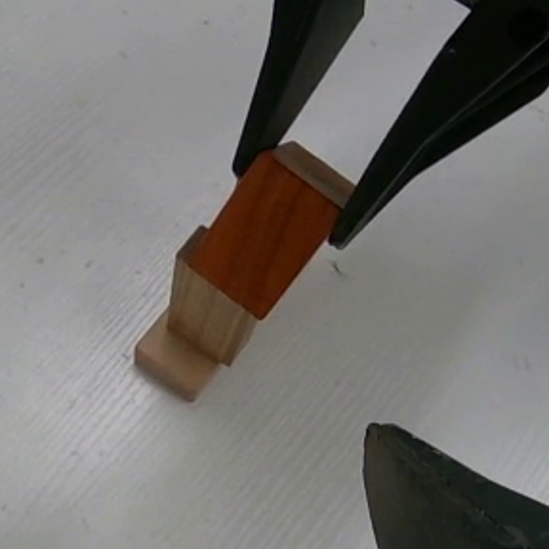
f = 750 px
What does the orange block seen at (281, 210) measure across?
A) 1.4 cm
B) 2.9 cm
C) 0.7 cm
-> B)
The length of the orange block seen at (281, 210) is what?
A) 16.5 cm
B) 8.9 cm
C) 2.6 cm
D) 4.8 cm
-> D)
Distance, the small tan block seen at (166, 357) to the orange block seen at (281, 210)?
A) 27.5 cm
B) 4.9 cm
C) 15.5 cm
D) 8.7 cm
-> D)
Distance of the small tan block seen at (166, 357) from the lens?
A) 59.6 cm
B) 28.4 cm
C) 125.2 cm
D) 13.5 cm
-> B)
